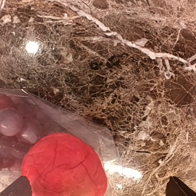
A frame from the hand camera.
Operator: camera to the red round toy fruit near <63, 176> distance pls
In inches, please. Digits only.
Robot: 4.6
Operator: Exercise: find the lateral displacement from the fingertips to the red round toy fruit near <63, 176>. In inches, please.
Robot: left by 1.0
